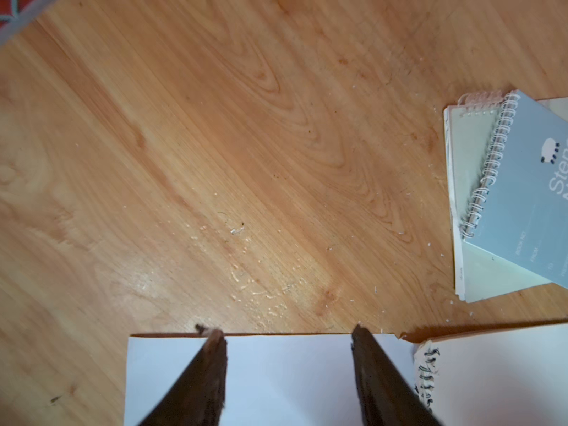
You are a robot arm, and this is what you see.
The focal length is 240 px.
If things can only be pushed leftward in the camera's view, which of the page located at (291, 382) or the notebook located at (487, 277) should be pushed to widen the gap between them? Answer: The page.
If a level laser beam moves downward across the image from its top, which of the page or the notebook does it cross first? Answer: The notebook.
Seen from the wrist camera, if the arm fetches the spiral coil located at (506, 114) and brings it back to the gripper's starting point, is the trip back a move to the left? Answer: Yes.
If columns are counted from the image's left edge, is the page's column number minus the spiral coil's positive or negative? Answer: Negative.
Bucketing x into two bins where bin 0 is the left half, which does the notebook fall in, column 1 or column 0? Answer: Column 1.
